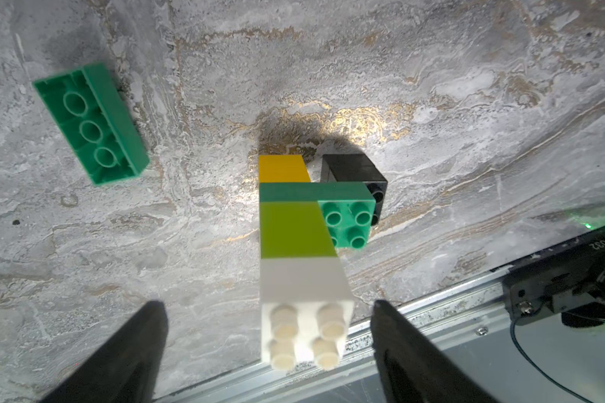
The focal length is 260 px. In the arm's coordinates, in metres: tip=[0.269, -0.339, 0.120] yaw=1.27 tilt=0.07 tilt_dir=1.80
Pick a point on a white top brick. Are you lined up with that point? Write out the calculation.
White top brick: at (305, 331)
Where the gripper would land: (269, 317)
Gap right in the image ~ 0.011 m
Gap up in the image ~ 0.001 m
Image right, in the arm's axes = (cos(yaw), sin(yaw)) = (cos(1.27), sin(1.27)) = (0.296, 0.955)
Image up, in the arm's axes = (-sin(yaw), cos(yaw)) = (-0.955, 0.296)
Move = gap right * image right + gap up * image up = 0.011 * (0.296, 0.955) + 0.001 * (-0.955, 0.296) = (0.002, 0.011) m
Goal = tip + move = (0.269, -0.339) + (0.002, 0.011) = (0.271, -0.328) m
Length of the move = sqrt(0.002**2 + 0.011**2) = 0.011 m
Lined up (within 0.02 m)? 0.011 < 0.02, so yes
